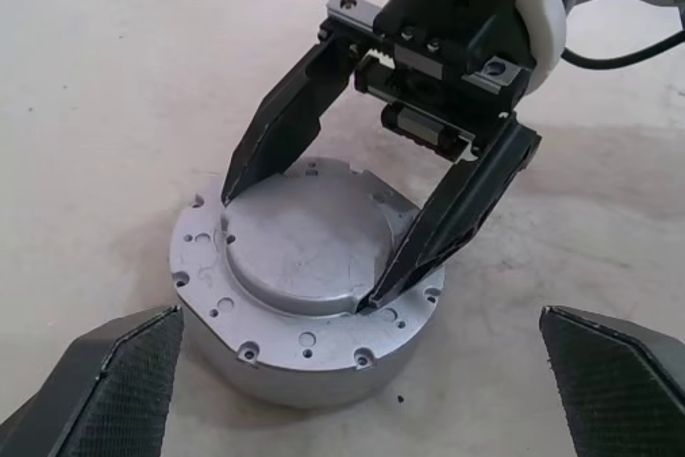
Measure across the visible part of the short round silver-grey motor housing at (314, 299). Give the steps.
True size ~ 8.3 cm
Opposite edges: (281, 174), (342, 403)
Size in the image = sqrt((342 - 281)**2 + (403 - 174)**2) = 237 px
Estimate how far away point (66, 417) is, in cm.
6.4
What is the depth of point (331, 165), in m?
0.20
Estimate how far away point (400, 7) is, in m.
0.17
